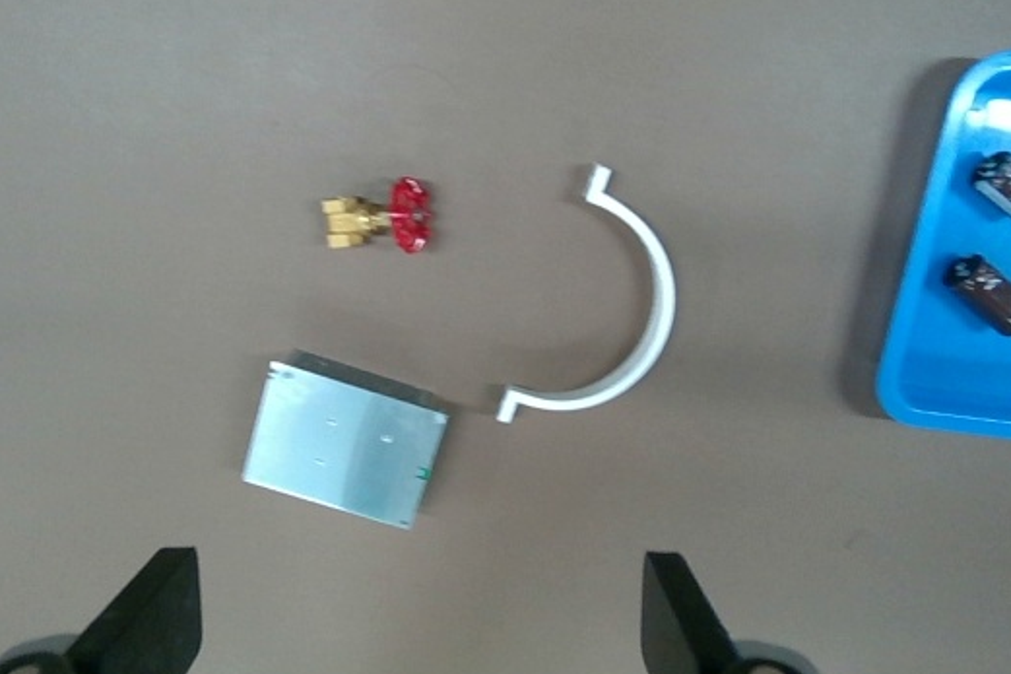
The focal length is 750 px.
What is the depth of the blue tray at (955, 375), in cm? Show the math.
Actual size ~ 26.1 cm
Edges: (979, 63), (979, 432)
Apparent size = 432 - 63 = 369 px
Distance from the camera = focal length * actual size / apparent size = 750 * 26.1 / 369 = 53.0 cm
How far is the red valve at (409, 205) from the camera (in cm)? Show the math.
Actual size ~ 5.0 cm
Edges: (409, 177), (409, 251)
Apparent size = 251 - 177 = 74 px
Distance from the camera = focal length * actual size / apparent size = 750 * 5.0 / 74 = 50.7 cm
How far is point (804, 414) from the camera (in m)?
0.575
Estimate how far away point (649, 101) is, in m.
0.525
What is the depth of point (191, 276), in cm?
55.9
